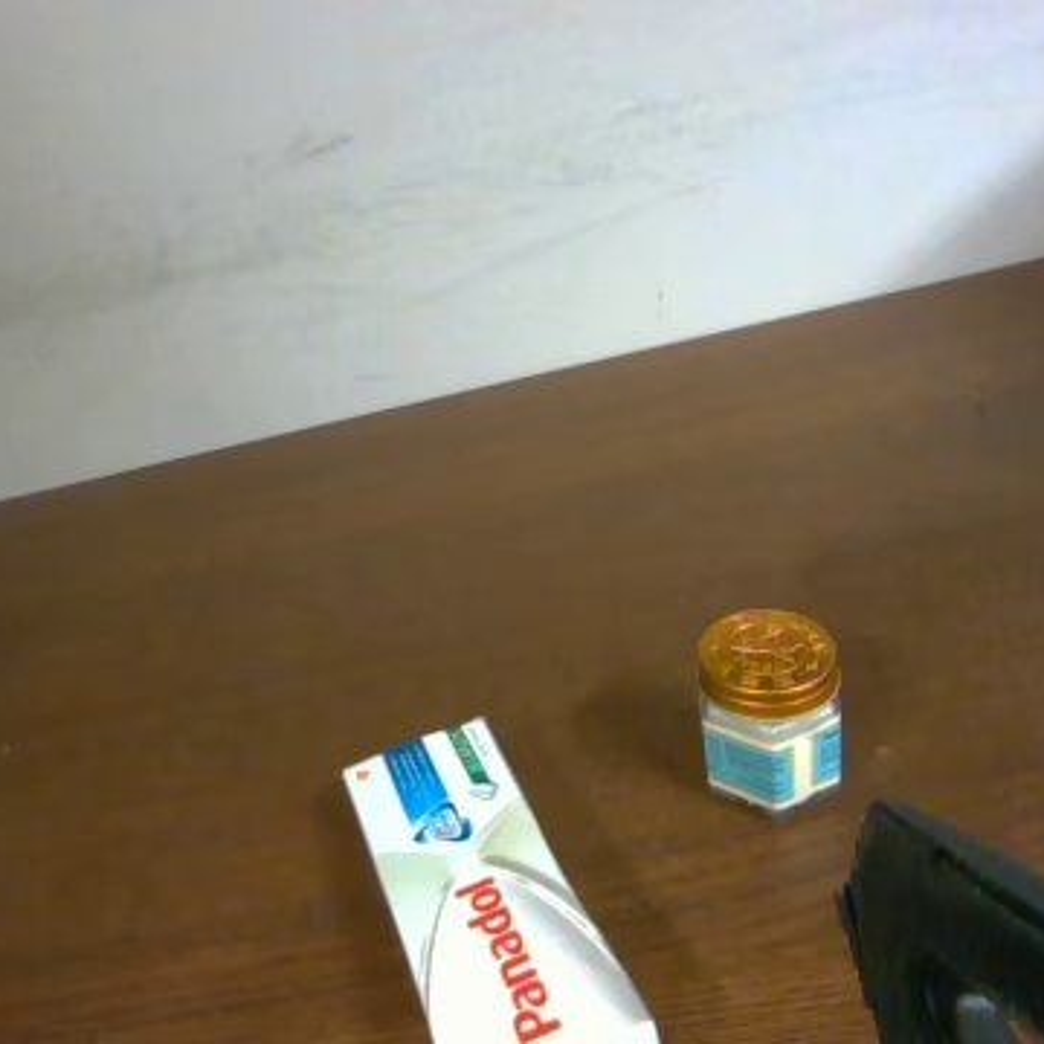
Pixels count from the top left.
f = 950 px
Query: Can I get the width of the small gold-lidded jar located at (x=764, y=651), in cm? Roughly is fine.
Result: I'd estimate 4 cm.
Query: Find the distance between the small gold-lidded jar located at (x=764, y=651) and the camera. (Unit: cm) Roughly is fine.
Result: About 28 cm.
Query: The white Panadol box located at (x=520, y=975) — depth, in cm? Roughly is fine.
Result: Roughly 23 cm from the viewpoint.
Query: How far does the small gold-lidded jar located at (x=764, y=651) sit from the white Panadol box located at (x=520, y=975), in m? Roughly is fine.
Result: Straight line: 0.12 m.
